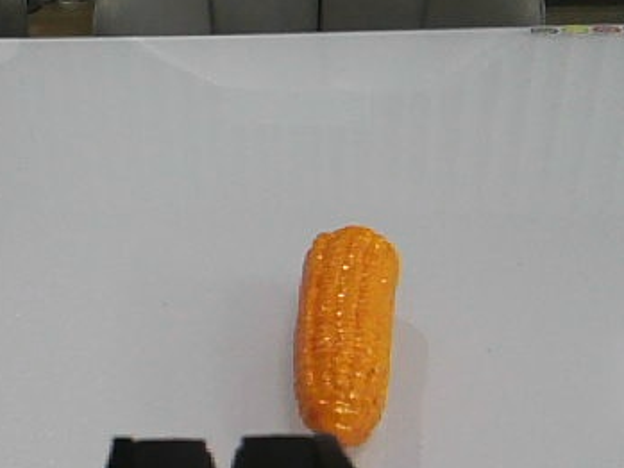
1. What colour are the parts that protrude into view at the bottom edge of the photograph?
The parts at the bottom edge are black.
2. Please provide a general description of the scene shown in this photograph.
A single orange-yellow ear of corn lies on a broad white surface that resembles a tabletop. Two black parts, probably the tips of a gripper, are visible at the bottom edge. Dark grey shapes appear in the background beyond the far edge of the surface.
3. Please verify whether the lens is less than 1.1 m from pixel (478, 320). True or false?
True.
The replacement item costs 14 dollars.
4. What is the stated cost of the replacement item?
The replacement item costs 14 dollars.
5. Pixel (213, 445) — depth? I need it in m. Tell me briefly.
Approximately 0.358 m.
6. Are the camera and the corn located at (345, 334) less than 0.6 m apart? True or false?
True.
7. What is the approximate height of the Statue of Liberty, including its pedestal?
Approximately 93 metres
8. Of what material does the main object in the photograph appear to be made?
It appears to be made of glossy plastic.
